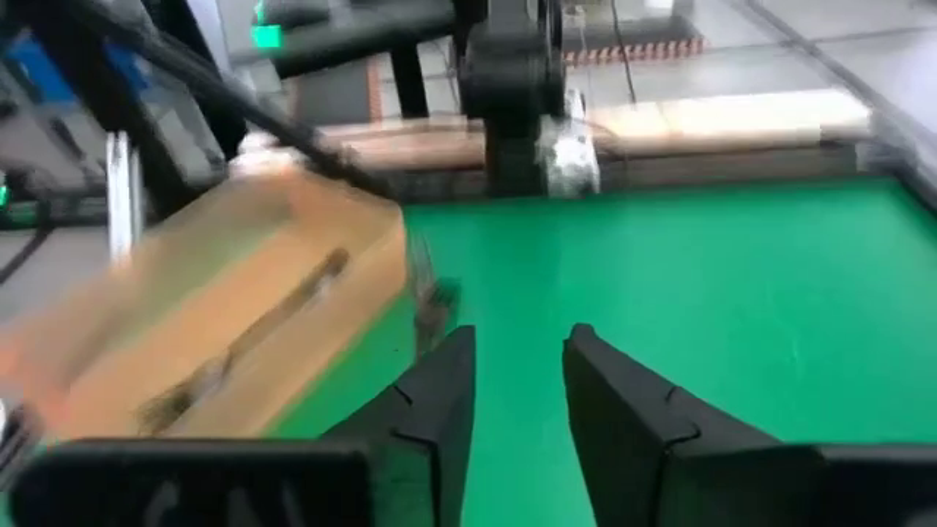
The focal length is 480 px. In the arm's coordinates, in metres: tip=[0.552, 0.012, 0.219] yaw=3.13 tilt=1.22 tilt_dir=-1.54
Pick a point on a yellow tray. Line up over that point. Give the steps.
Yellow tray: pixel (220, 316)
Spot straight below the gripper: below the image
Error right in the image ≈ -0.250 m
Error up in the image ≈ 0.212 m
Image right, in the arm's axes = (cos(yaw), sin(yaw)) = (cos(3.13), sin(3.13)) = (-1.000, 0.012)
Image up, in the arm's axes = (-sin(yaw), cos(yaw)) = (-0.012, -1.000)
Move = error right × image right + error up × image up = -0.250 × (-1.000, 0.012) + 0.212 × (-0.012, -1.000) = (0.247, -0.215) m
New position = tip + move = (0.552, 0.012) + (0.247, -0.215) = (0.799, -0.203) m
Length of the move = √(0.247² + (-0.215)²) = 0.327 m
Lined up to begin with (within 0.02 m)? 0.327 ≥ 0.02, so no
